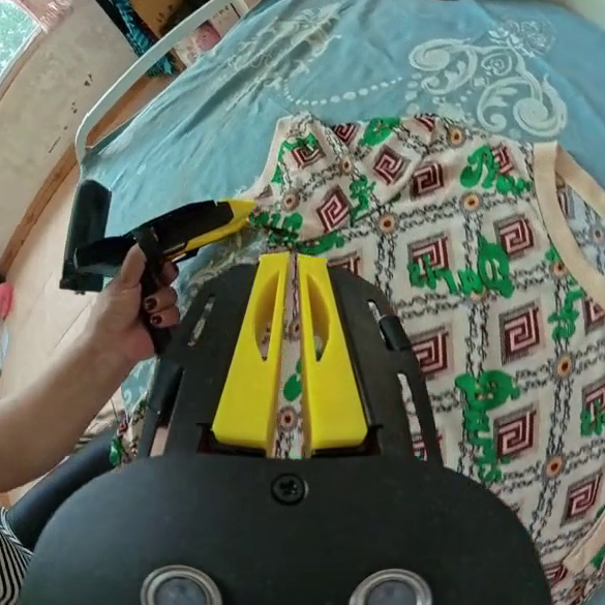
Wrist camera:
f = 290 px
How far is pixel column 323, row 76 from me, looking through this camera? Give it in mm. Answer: 319 millimeters
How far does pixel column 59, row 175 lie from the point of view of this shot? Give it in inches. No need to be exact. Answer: 73 inches
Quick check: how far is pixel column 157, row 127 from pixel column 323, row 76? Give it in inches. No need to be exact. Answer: 13 inches
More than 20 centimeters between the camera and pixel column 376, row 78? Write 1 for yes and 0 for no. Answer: 1
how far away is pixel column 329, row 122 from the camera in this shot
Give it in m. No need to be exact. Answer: 0.30 meters
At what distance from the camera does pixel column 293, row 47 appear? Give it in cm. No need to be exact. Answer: 35 centimeters
